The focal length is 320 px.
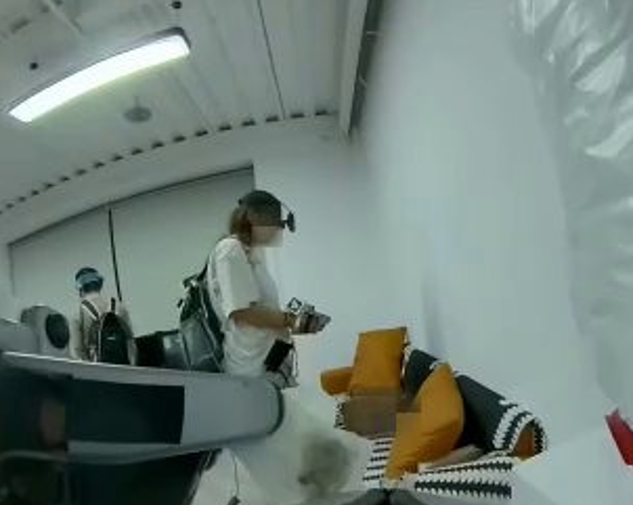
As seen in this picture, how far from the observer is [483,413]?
79.3cm

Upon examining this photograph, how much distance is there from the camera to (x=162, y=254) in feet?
11.009

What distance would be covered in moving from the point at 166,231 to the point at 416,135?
278.5 centimetres

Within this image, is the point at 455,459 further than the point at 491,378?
No

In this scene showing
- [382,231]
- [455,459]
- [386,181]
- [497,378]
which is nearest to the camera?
[455,459]

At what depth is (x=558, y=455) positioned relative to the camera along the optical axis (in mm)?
213

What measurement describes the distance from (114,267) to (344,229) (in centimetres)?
251.5

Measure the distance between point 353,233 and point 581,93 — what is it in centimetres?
280.1

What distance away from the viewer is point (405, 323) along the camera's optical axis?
207.5 centimetres

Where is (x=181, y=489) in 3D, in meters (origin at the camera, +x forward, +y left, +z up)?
(0.115, 0.066, -0.098)

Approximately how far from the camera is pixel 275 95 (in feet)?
9.245

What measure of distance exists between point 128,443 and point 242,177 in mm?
3443

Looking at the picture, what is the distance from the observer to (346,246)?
2964 mm

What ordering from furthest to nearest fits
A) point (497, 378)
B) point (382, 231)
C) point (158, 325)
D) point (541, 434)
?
point (158, 325) → point (382, 231) → point (497, 378) → point (541, 434)

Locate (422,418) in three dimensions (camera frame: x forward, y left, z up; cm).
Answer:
(83.5, -31.1, -50.1)

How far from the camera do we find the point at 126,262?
11.122 ft

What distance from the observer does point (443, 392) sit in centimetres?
91.9

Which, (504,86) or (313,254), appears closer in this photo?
(504,86)

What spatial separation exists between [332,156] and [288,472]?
320.0 cm

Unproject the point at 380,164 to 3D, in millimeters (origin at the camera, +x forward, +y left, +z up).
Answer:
(2243, -427, 628)

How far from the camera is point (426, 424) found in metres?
0.775

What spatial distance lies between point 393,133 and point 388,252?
0.837 metres

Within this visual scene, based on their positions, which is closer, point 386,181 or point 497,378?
point 497,378
